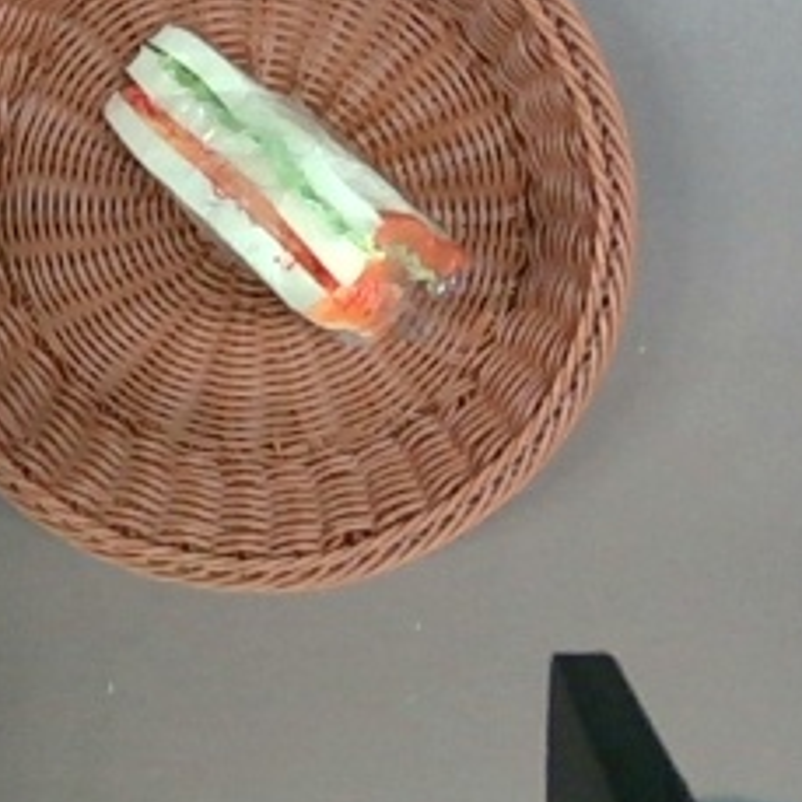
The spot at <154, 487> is 27 millimetres above the table.
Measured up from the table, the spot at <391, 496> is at 40 millimetres.
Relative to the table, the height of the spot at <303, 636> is 0 millimetres.
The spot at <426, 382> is 15 millimetres above the table.
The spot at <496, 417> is 38 millimetres above the table.
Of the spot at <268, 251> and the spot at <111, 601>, the spot at <268, 251> is higher.
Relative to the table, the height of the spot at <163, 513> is 35 millimetres.
